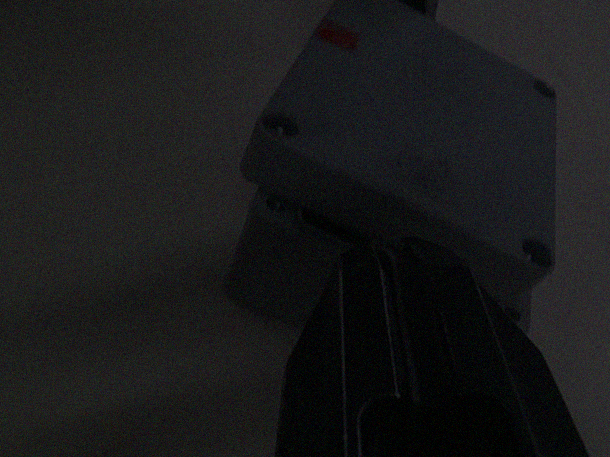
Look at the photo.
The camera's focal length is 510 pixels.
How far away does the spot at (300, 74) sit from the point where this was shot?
11.9 cm
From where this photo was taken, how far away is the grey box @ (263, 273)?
12.1 cm
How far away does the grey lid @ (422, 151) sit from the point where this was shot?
11.6 cm
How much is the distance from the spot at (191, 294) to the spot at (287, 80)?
5.4 cm
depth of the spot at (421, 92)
12.9 cm
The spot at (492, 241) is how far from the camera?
10.5 cm
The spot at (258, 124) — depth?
10.5 cm
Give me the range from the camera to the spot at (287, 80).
11.7 cm
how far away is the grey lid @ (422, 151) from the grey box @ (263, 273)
4.7 cm
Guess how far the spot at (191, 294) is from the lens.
12.2 cm
